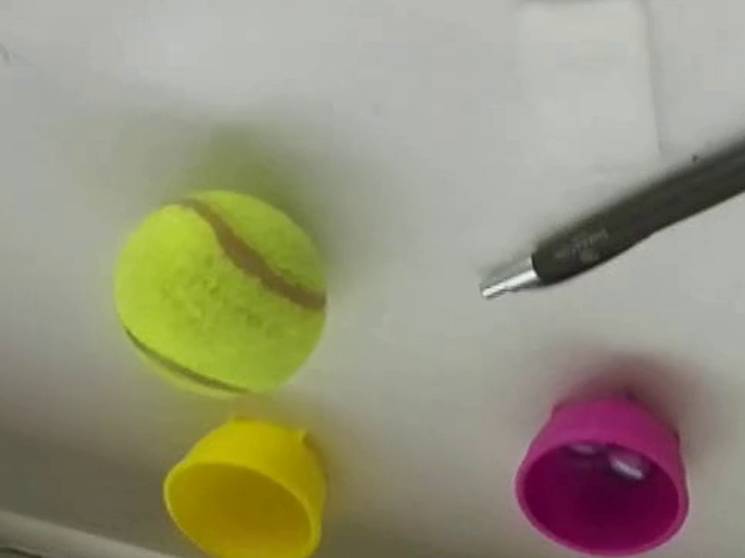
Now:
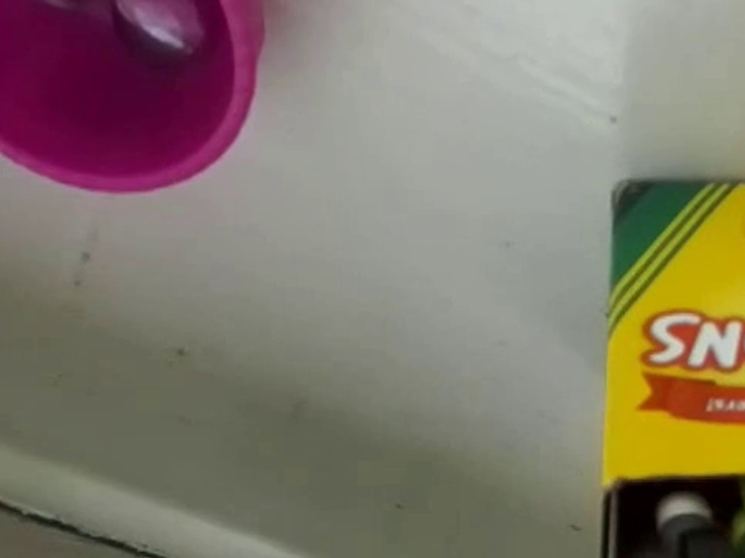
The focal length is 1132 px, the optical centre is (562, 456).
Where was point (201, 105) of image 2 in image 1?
[660, 509]
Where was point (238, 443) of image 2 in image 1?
out of view
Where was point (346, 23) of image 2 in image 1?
[723, 448]
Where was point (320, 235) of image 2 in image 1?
[711, 539]
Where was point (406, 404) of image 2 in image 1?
out of view
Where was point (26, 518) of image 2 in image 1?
out of view
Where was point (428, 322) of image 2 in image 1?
out of view
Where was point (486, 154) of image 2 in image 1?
out of view
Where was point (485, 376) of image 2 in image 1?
out of view
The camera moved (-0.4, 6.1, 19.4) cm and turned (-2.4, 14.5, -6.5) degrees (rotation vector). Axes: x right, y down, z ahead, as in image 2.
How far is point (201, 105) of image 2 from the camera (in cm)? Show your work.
Same point in image 1: (660, 509)
Lens distortion: small
Corrected for the turn = (660, 509) rotated by (2.4, -14.5, 6.5) degrees = (368, 456)
Parallax in y = 456 - 105 = 351 px
Pixels from centre = 456 - 456 = 0 px
Depth = (focal length * move down - pixels from centre * move ahead) / parallax = (1132 * 6.1 - 0 * 19.4) / 351 = (6905.2 - 0) / 351 = 6905.2 / 351 = 19.7 cm
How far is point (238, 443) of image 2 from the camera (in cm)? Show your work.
Same point in image 1: out of view, so can't triangulate
Depth by eye ~ 29.0 cm
